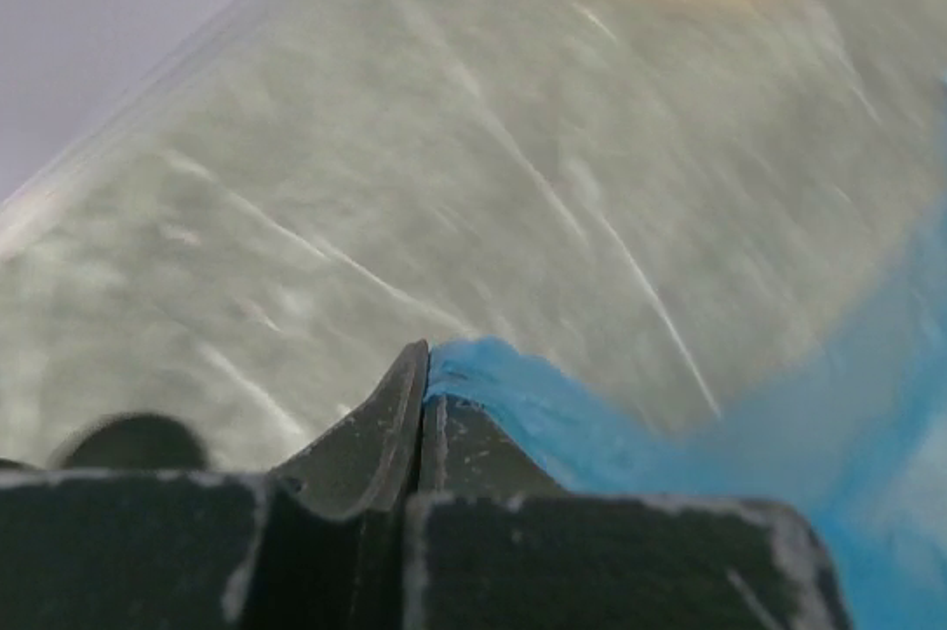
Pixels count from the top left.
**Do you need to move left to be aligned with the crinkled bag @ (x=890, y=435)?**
No

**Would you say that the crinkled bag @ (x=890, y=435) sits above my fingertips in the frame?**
No

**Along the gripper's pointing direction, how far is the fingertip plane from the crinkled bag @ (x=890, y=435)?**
10.9 cm

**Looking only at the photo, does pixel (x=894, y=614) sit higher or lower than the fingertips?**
Lower

